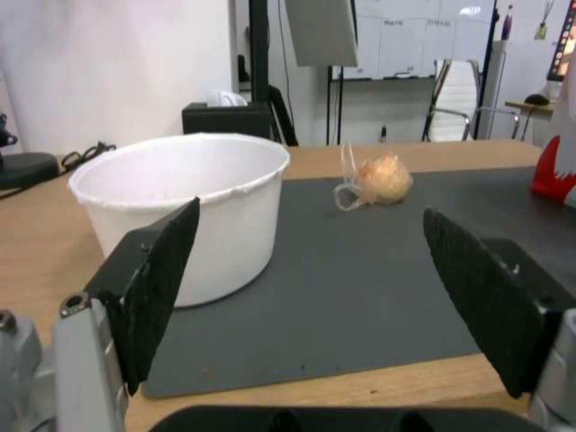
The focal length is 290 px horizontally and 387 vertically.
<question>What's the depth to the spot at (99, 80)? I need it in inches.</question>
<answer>roughly 28 inches</answer>
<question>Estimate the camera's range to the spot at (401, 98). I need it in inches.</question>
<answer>roughly 125 inches</answer>
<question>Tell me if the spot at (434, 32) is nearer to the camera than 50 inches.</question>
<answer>nope</answer>
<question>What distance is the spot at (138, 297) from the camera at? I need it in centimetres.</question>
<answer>roughly 8 centimetres</answer>
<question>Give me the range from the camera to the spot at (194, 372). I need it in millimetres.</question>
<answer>roughly 227 millimetres</answer>
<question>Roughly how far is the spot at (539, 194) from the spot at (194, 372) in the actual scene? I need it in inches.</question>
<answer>roughly 25 inches</answer>
